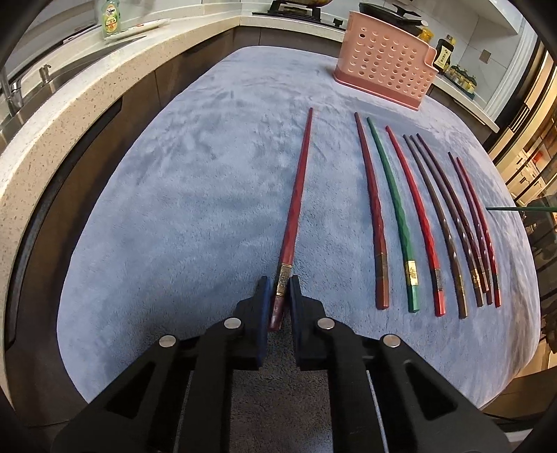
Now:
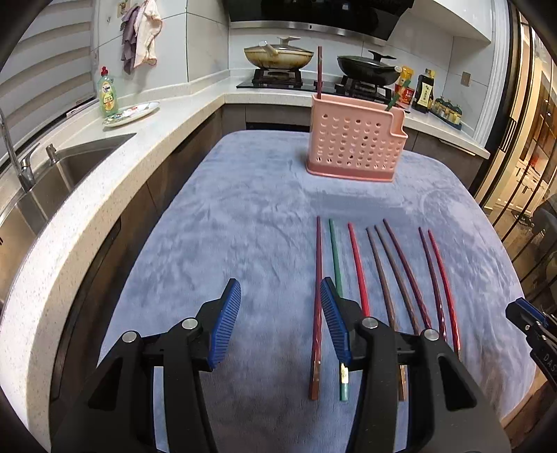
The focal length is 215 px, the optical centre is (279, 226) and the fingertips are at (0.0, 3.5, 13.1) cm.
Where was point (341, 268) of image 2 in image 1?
[388, 160]
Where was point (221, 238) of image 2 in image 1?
[249, 113]
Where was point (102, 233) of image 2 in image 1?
[98, 108]
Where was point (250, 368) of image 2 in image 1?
[299, 258]
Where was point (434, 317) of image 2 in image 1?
[473, 235]
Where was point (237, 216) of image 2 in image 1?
[266, 98]
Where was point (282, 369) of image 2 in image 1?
[342, 262]
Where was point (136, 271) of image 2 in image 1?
[134, 149]
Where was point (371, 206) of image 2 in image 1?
[404, 121]
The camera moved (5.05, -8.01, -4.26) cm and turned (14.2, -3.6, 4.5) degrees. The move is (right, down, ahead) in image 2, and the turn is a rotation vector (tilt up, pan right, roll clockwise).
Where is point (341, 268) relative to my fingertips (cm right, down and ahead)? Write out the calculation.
Match in image 1: (388, 160)
Lens distortion: too large to triangulate
Depth by eye ≈ 25.0 cm
Right of the camera ≈ 7.6 cm
Down from the camera ≈ 5.1 cm
Offset = (right, down, depth) − fingertips = (7.6, 5.1, 25.0) − (0.0, 3.5, 13.1) = (7.6, 1.6, 11.9) cm
Would the fingertips close on that exact spot? no
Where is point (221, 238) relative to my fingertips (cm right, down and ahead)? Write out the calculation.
Match in image 1: (249, 113)
Lens distortion: too large to triangulate
Depth by eye ≈ 27.6 cm
Right of the camera ≈ -7.7 cm
Down from the camera ≈ 1.6 cm
Offset = (right, down, depth) − fingertips = (-7.7, 1.6, 27.6) − (0.0, 3.5, 13.1) = (-7.7, -1.9, 14.5) cm
Would the fingertips close on that exact spot? no
